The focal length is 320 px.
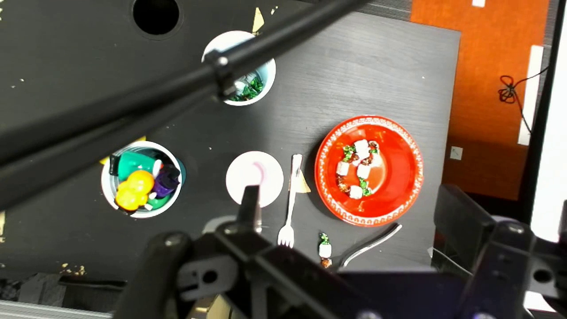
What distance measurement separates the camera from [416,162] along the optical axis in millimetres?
524

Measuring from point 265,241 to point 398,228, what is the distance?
510mm

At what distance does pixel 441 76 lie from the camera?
579 mm

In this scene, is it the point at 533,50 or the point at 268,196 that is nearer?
the point at 268,196

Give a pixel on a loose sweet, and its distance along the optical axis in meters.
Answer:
(324, 250), 0.557 meters

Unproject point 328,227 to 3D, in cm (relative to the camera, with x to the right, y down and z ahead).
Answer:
(7.4, 11.8, 56.5)

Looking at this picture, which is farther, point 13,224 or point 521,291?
point 13,224

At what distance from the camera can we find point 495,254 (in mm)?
94

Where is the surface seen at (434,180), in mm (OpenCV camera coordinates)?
(266, 37, 583)

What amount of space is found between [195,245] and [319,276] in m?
0.05

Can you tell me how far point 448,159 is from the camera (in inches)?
54.65

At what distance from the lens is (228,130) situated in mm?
540

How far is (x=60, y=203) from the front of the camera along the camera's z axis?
0.52 m

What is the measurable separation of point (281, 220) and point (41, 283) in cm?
39.1

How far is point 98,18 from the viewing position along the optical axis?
1.692 ft

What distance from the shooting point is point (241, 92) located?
1.671 ft

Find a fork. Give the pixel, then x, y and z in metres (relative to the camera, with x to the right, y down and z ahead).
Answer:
(292,199), at (0.011, 0.067, 0.551)

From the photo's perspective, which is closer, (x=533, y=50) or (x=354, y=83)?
(x=354, y=83)

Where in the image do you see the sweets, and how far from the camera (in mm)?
(355, 191), 551 mm

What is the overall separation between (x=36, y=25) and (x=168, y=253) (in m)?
0.59
